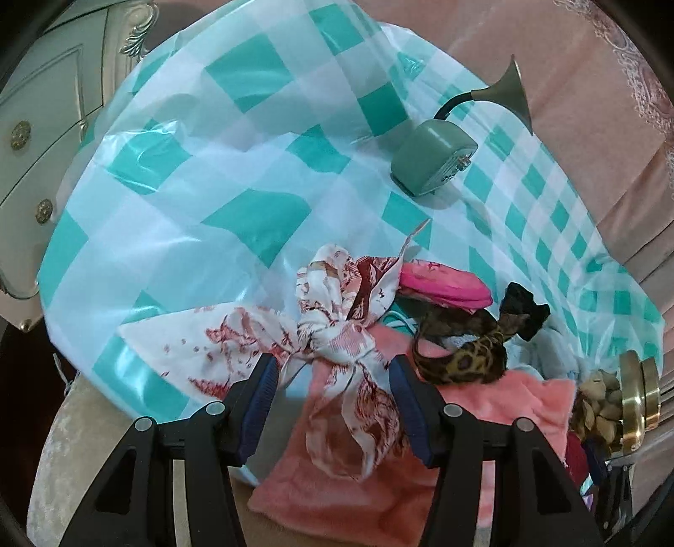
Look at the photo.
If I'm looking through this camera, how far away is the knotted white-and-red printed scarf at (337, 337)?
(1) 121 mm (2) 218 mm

(1)

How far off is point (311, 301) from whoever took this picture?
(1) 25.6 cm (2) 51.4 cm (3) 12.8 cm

(3)

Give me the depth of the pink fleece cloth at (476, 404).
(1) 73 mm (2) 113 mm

(2)

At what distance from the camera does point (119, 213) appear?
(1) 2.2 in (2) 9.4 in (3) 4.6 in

(3)

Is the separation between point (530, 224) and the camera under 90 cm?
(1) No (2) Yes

(2)

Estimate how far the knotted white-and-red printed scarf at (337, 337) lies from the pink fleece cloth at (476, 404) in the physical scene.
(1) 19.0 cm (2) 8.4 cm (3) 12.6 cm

(2)

